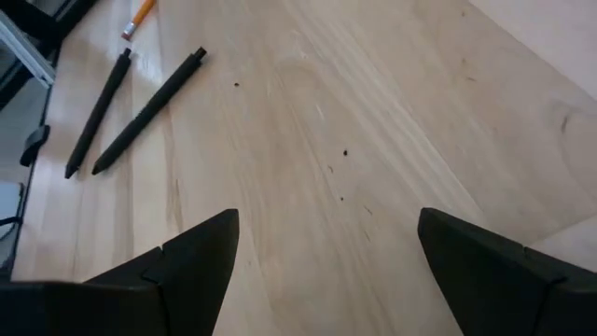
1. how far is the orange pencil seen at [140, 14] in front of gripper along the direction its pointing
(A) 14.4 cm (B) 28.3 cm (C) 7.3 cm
(B)
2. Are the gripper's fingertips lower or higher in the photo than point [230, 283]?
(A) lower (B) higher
(B)
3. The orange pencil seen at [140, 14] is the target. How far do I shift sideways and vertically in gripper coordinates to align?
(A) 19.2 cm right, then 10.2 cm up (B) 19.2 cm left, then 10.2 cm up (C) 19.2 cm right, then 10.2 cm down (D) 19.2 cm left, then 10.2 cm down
(B)
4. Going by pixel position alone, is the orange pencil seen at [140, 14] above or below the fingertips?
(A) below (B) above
(B)
